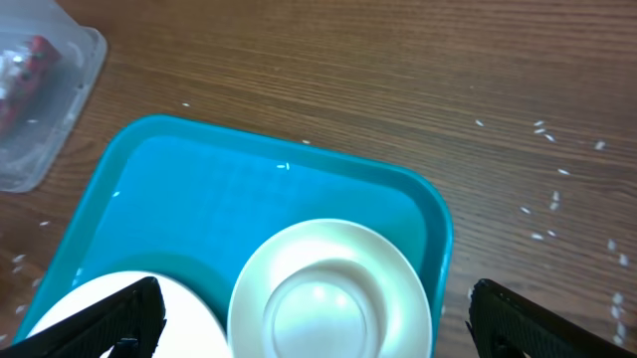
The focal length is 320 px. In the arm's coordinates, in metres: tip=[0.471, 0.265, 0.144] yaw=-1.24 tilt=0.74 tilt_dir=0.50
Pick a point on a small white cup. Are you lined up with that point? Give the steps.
Small white cup: at (324, 309)
Going straight down, the gripper lands at: (336, 289)
Error right in the image: about -0.005 m
Error up in the image: about -0.010 m
Image right, in the arm's axes = (cos(yaw), sin(yaw)) = (cos(-1.24), sin(-1.24)) = (0.325, -0.946)
Image up, in the arm's axes = (-sin(yaw), cos(yaw)) = (0.946, 0.325)
Move = error right * image right + error up * image up = -0.005 * (0.325, -0.946) + (-0.010) * (0.946, 0.325) = (-0.011, 0.001) m
Goal = tip + move = (0.471, 0.265) + (-0.011, 0.001) = (0.460, 0.266) m
Length of the move = sqrt((-0.011)^2 + 0.001^2) = 0.011 m
Lined up (within 0.02 m)? 0.011 < 0.02, so yes
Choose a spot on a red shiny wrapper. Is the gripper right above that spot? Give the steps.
Red shiny wrapper: at (24, 65)
Going straight down, the gripper lands at: (336, 289)
Error right in the image: about -0.310 m
Error up in the image: about 0.202 m
Image right, in the arm's axes = (cos(yaw), sin(yaw)) = (cos(-1.24), sin(-1.24)) = (0.325, -0.946)
Image up, in the arm's axes = (-sin(yaw), cos(yaw)) = (0.946, 0.325)
Move = error right * image right + error up * image up = -0.310 * (0.325, -0.946) + 0.202 * (0.946, 0.325) = (0.090, 0.359) m
Goal = tip + move = (0.471, 0.265) + (0.090, 0.359) = (0.561, 0.624) m
Length of the move = sqrt(0.090^2 + 0.359^2) = 0.370 m
Lined up (within 0.02 m)? 0.370 >= 0.02, so no
